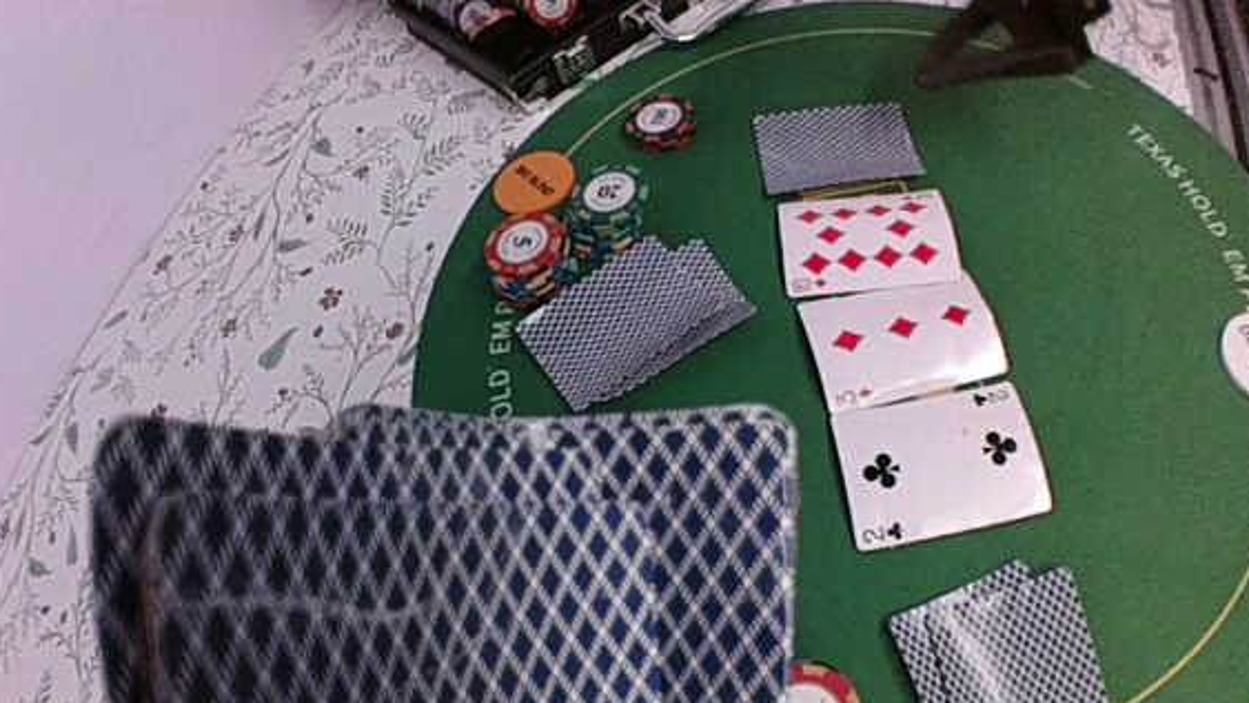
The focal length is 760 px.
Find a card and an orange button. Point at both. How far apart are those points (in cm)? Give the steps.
Card: at (941, 464), depth ≈ 28.4 cm
Orange button: at (537, 180), depth ≈ 42.2 cm
Difference across the image ≈ 22.9 cm
Depth difference = 42.2 - 28.4 = 13.8 cm
Straight-line distance = √(difference across the image² + depth difference²) = √(22.9² + 13.8²) = 26.7 cm
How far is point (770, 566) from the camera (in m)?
0.076
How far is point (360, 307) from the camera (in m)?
0.425
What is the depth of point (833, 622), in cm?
27.2
